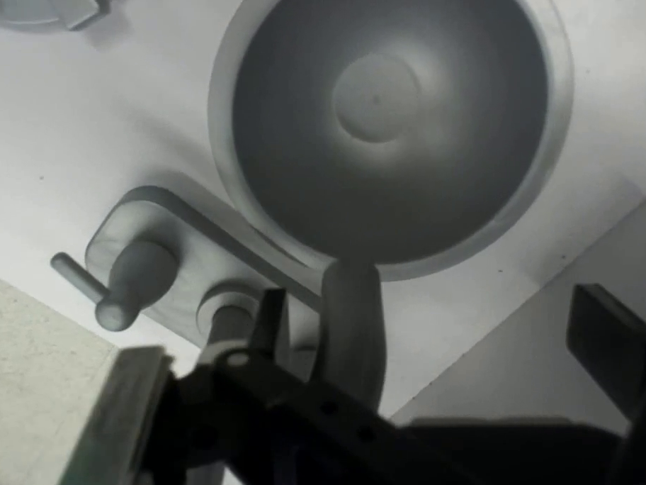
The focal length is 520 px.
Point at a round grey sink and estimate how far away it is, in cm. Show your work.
Position in the image: (282, 174)
Edges: (209, 138), (564, 138)
Size in the image = 564 − 209 = 355 px
Physical size ≈ 16.9 cm
Distance = focal length × physical size ÷ size in the image = 520 × 16.9 ÷ 355 = 24.8 cm
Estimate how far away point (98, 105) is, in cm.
25.5
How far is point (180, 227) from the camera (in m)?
0.260
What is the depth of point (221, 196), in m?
0.276
